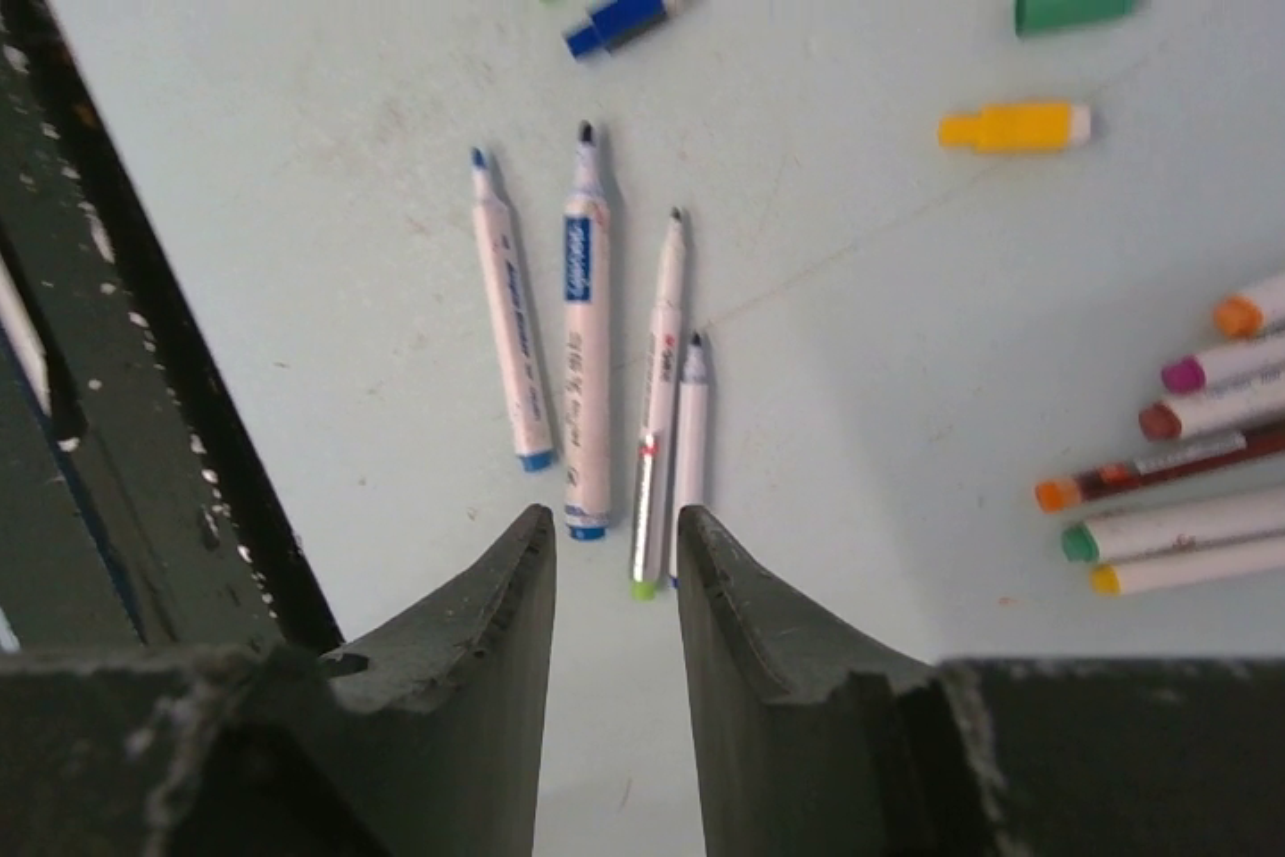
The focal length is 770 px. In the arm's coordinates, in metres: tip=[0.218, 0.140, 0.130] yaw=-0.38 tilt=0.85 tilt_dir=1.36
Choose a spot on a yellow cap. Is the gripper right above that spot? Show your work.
Yellow cap: at (1107, 581)
Spot straight below the gripper: (678, 466)
Gap right in the image ≈ 0.134 m
Gap up in the image ≈ -0.035 m
Image right, in the arm's axes = (cos(yaw), sin(yaw)) = (cos(-0.38), sin(-0.38)) = (0.929, -0.371)
Image up, in the arm's axes = (-sin(yaw), cos(yaw)) = (0.371, 0.929)
Move = gap right × image right + gap up × image up = 0.134 × (0.929, -0.371) + (-0.035) × (0.371, 0.929) = (0.112, -0.082) m
New position = tip + move = (0.218, 0.140) + (0.112, -0.082) = (0.330, 0.058) m
Length of the move = √(0.112² + (-0.082)²) = 0.139 m
Lined up (within 0.02 m)? 0.139 ≥ 0.02, so no
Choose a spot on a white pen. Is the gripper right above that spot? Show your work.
White pen: at (497, 241)
Spot straight below the gripper: (678, 466)
Gap right in the image ≈ -0.060 m
Gap up in the image ≈ 0.076 m
Image right, in the arm's axes = (cos(yaw), sin(yaw)) = (cos(-0.38), sin(-0.38)) = (0.929, -0.371)
Image up, in the arm's axes = (-sin(yaw), cos(yaw)) = (0.371, 0.929)
Move = gap right × image right + gap up × image up = -0.060 × (0.929, -0.371) + 0.076 × (0.371, 0.929) = (-0.028, 0.093) m
New position = tip + move = (0.218, 0.140) + (-0.028, 0.093) = (0.190, 0.233) m
Length of the move = √((-0.028)² + 0.093²) = 0.097 m
Lined up (within 0.02 m)? 0.097 ≥ 0.02, so no
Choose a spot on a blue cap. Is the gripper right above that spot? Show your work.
Blue cap: at (607, 34)
Spot straight below the gripper: (678, 466)
Gap right in the image ≈ -0.020 m
Gap up in the image ≈ 0.139 m
Image right, in the arm's axes = (cos(yaw), sin(yaw)) = (cos(-0.38), sin(-0.38)) = (0.929, -0.371)
Image up, in the arm's axes = (-sin(yaw), cos(yaw)) = (0.371, 0.929)
Move = gap right × image right + gap up × image up = -0.020 × (0.929, -0.371) + 0.139 × (0.371, 0.929) = (0.033, 0.137) m
New position = tip + move = (0.218, 0.140) + (0.033, 0.137) = (0.251, 0.277) m
Length of the move = √(0.033² + 0.137²) = 0.141 m
Lined up (within 0.02 m)? 0.141 ≥ 0.02, so no
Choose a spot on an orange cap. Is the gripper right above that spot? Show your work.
Orange cap: at (1237, 316)
Spot straight below the gripper: (678, 466)
Gap right in the image ≈ 0.166 m
Gap up in the image ≈ 0.046 m
Image right, in the arm's axes = (cos(yaw), sin(yaw)) = (cos(-0.38), sin(-0.38)) = (0.929, -0.371)
Image up, in the arm's axes = (-sin(yaw), cos(yaw)) = (0.371, 0.929)
Move = gap right × image right + gap up × image up = 0.166 × (0.929, -0.371) + 0.046 × (0.371, 0.929) = (0.171, -0.019) m
New position = tip + move = (0.218, 0.140) + (0.171, -0.019) = (0.389, 0.121) m
Length of the move = √(0.171² + (-0.019)²) = 0.172 m
Lined up (within 0.02 m)? 0.172 ≥ 0.02, so no
